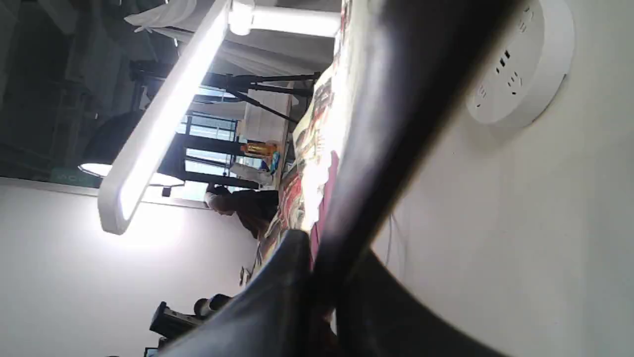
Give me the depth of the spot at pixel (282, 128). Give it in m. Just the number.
3.10

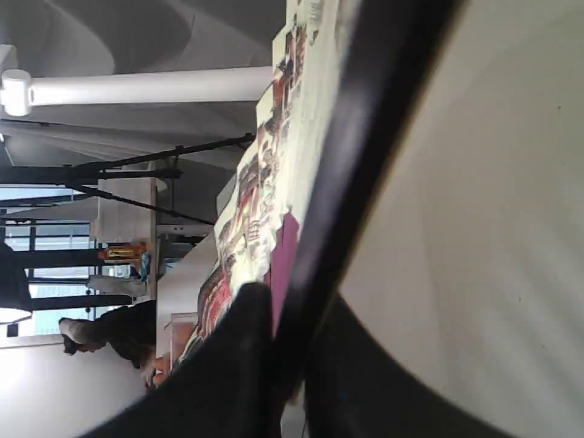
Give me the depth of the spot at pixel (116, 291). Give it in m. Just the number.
3.35

